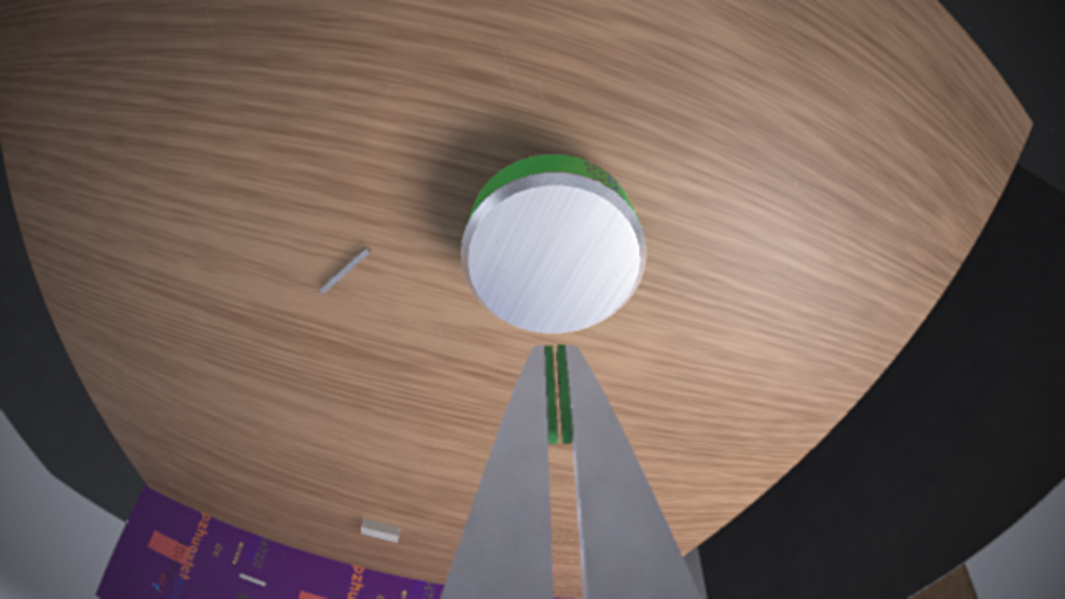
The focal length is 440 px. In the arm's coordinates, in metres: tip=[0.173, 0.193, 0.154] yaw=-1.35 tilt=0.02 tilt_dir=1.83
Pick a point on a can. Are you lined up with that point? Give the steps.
Can: pixel (553, 245)
Spot straight below the gripper: (549, 224)
Error right in the picture ≈ 0.002 m
Error up in the picture ≈ -0.010 m
Picture right, in the arm's axes = (cos(yaw), sin(yaw)) = (cos(-1.35), sin(-1.35)) = (0.219, -0.976)
Picture up, in the arm's axes = (-sin(yaw), cos(yaw)) = (0.976, 0.219)
Move = error right × picture right + error up × picture up = 0.002 × (0.219, -0.976) + (-0.010) × (0.976, 0.219) = (-0.009, -0.004) m
Goal = tip + move = (0.173, 0.193) + (-0.009, -0.004) = (0.164, 0.189) m
Distance to move = √((-0.009)² + (-0.004)²) = 0.010 m
Lined up (within 0.02 m)? 0.010 < 0.02, so yes
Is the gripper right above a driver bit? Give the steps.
Driver bit: pixel (345, 268)
Spot straight below the gripper: (549, 224)
Error right in the picture ≈ -0.114 m
Error up in the picture ≈ -0.038 m
Picture right, in the arm's axes = (cos(yaw), sin(yaw)) = (cos(-1.35), sin(-1.35)) = (0.219, -0.976)
Picture up, in the arm's axes = (-sin(yaw), cos(yaw)) = (0.976, 0.219)
Move = error right × picture right + error up × picture up = -0.114 × (0.219, -0.976) + (-0.038) × (0.976, 0.219) = (-0.062, 0.103) m
Goal = tip + move = (0.173, 0.193) + (-0.062, 0.103) = (0.111, 0.296) m
Distance to move = √((-0.062)² + 0.103²) = 0.120 m
Lined up (within 0.02 m)? 0.120 ≥ 0.02, so no
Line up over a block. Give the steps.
Block: pixel (380, 529)
Spot straight below the gripper: (549, 224)
Error right in the picture ≈ -0.185 m
Error up in the picture ≈ -0.373 m
Picture right, in the arm's axes = (cos(yaw), sin(yaw)) = (cos(-1.35), sin(-1.35)) = (0.219, -0.976)
Picture up, in the arm's axes = (-sin(yaw), cos(yaw)) = (0.976, 0.219)
Move = error right × picture right + error up × picture up = -0.185 × (0.219, -0.976) + (-0.373) × (0.976, 0.219) = (-0.405, 0.099) m
Goal = tip + move = (0.173, 0.193) + (-0.405, 0.099) = (-0.232, 0.292) m
Distance to move = √((-0.405)² + 0.099²) = 0.417 m
Already lined up (within 0.02 m)? 0.417 ≥ 0.02, so no
